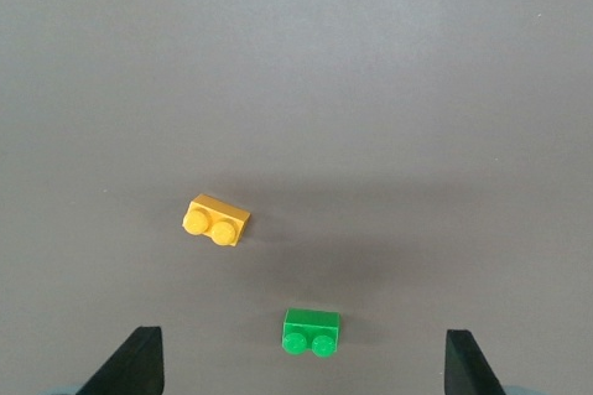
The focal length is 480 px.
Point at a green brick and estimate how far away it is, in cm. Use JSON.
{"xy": [310, 329], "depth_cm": 54.0}
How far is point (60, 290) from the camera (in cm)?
57.4
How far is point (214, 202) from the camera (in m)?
0.544
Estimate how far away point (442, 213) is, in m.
0.560
